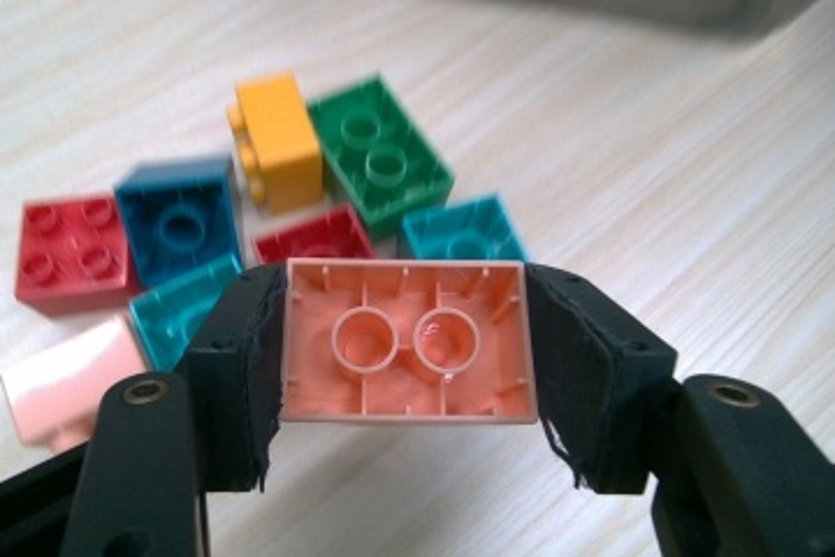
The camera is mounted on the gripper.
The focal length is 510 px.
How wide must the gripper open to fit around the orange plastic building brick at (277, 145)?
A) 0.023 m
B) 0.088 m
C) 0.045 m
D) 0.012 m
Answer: A
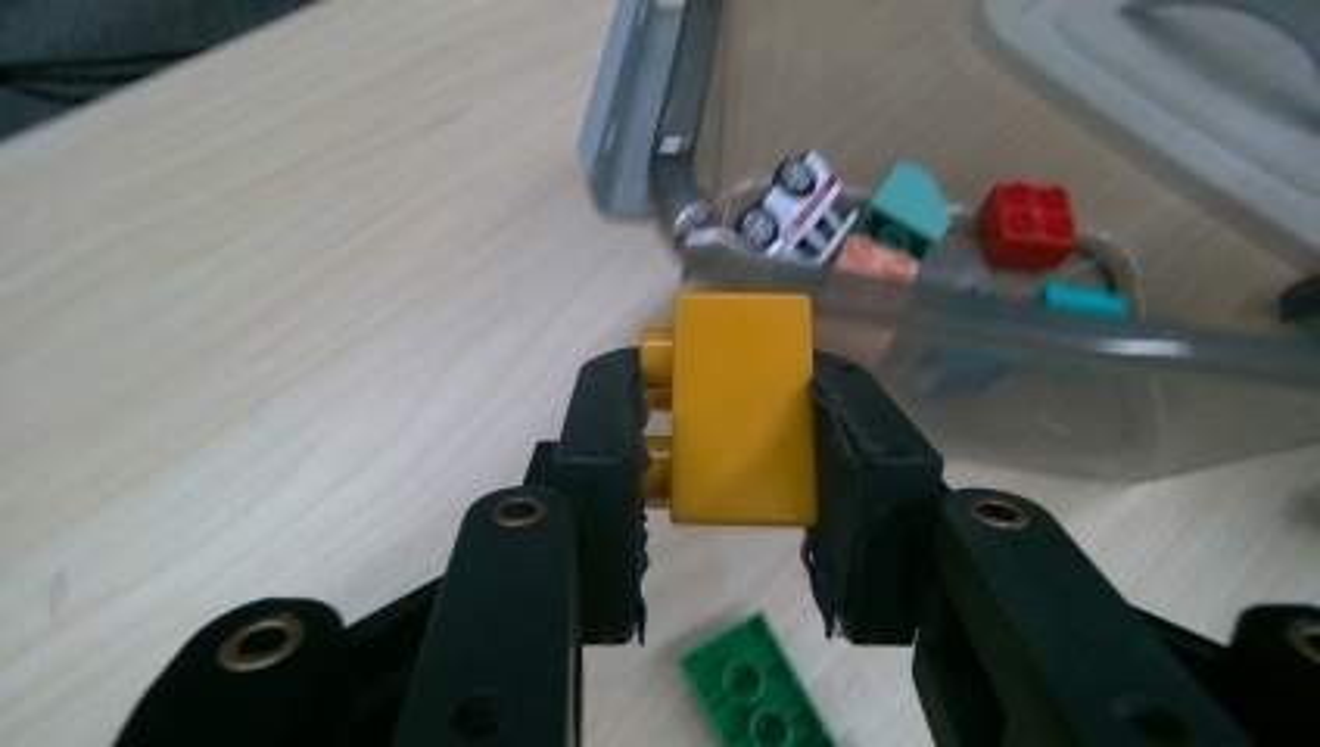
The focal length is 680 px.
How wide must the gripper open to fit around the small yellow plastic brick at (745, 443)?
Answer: 0.018 m.
